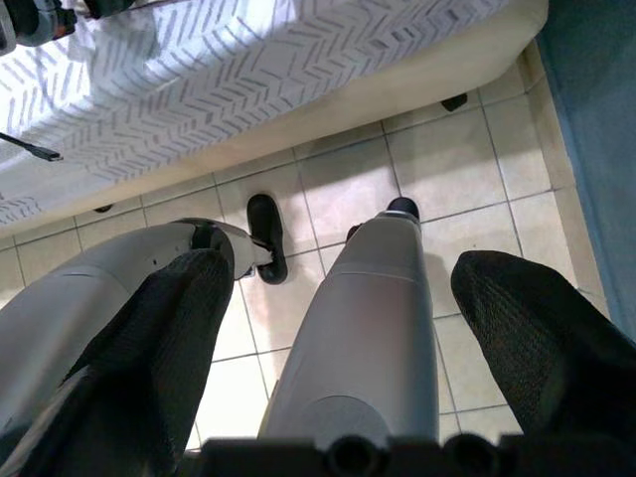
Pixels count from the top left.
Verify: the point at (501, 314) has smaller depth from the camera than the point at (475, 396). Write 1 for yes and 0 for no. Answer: 1
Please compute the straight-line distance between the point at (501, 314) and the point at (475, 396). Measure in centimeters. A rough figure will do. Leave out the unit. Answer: 73
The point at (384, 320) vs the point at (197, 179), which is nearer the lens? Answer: point at (384, 320)
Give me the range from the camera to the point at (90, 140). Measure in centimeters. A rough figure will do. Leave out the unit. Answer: 47
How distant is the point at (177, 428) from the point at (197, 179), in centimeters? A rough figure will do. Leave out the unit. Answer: 77
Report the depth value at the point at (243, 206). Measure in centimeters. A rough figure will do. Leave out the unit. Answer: 78
